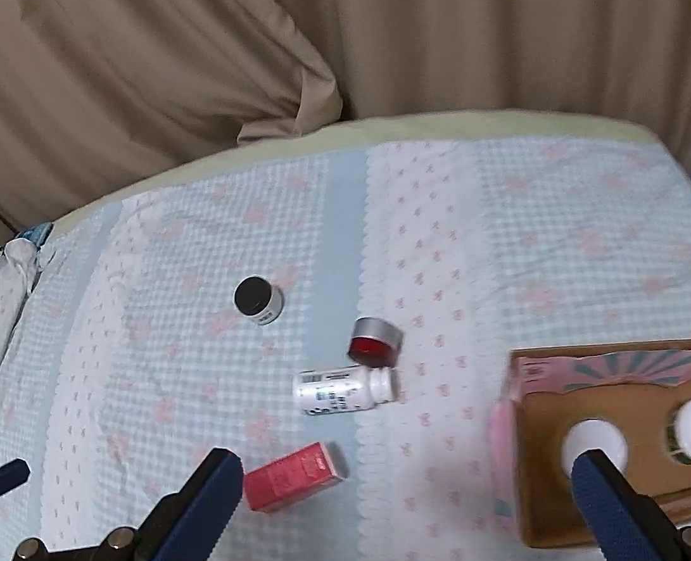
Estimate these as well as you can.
The point at (448, 353) appears at a camera distance of 417 millimetres.
Of the point at (252, 390) and the point at (548, 81), the camera is closer to the point at (252, 390).
distance from the point at (252, 390) to the point at (204, 311) is roughly 156 millimetres
